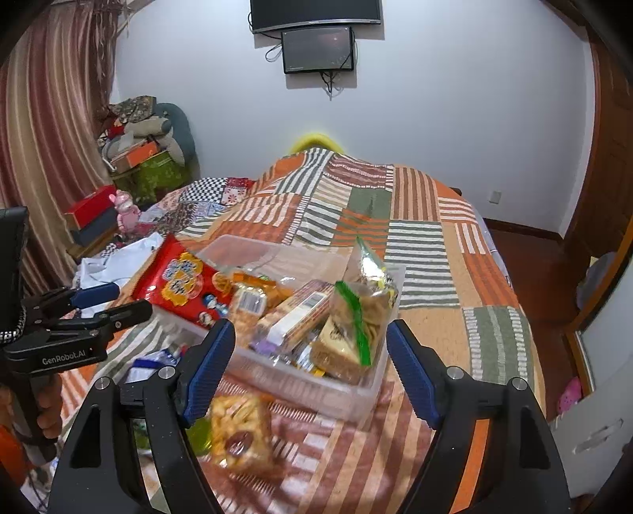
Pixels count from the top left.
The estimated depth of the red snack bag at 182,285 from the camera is 23 cm.
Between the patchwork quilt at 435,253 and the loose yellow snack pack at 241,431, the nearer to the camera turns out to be the loose yellow snack pack.
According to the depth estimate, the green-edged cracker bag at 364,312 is 19 cm from the camera.
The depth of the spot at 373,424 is 18 cm.
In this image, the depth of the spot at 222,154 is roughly 153 cm.
